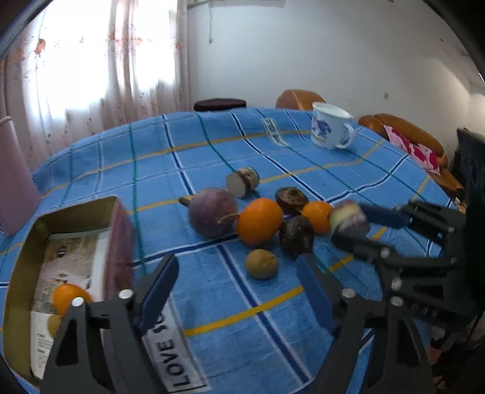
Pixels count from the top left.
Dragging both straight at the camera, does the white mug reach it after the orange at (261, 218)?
Yes
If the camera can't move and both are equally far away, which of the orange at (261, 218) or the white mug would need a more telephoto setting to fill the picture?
The orange
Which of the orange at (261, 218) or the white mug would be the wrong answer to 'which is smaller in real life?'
The white mug
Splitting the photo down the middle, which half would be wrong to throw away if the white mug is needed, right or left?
Right
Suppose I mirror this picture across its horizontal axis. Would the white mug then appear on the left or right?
Right
